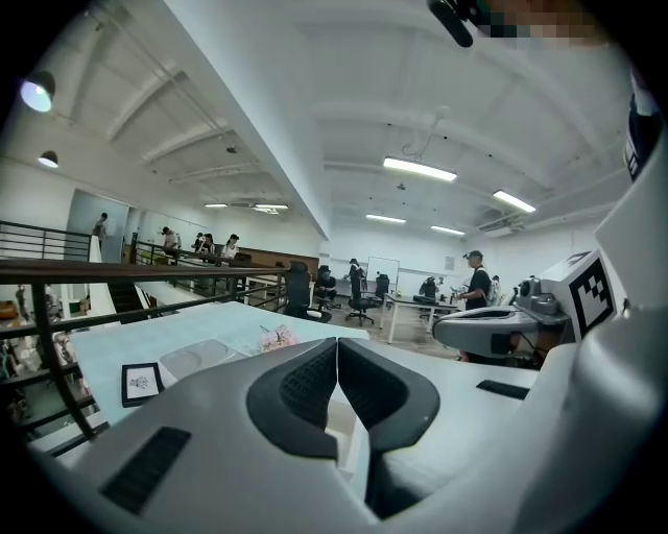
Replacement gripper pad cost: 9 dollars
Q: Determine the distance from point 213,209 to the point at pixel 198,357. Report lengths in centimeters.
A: 712
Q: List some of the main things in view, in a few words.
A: Gripper, tables, office chairs, people, railing, ceiling lights
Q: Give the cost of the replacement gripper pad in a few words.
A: 9 dollars
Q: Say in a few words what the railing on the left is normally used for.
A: Keeping people from falling
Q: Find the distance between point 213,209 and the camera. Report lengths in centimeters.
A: 524
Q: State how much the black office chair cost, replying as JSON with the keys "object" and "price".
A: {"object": "black office chair", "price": "can't tell from the photo"}
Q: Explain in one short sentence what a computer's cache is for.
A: A cache keeps frequently used data close at hand so it can be accessed faster.
